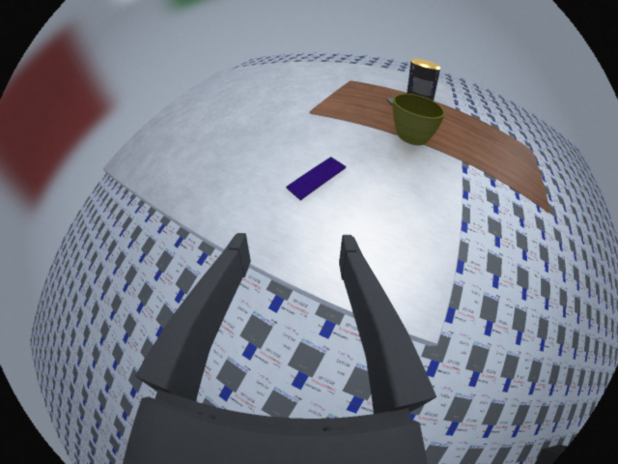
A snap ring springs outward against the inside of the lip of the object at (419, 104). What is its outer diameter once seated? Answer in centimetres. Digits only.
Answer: 8.8
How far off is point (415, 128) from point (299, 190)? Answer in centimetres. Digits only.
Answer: 21.8
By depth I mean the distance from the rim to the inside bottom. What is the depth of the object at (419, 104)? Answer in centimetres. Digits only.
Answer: 6.4
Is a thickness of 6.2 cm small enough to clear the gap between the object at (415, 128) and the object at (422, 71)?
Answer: Yes.
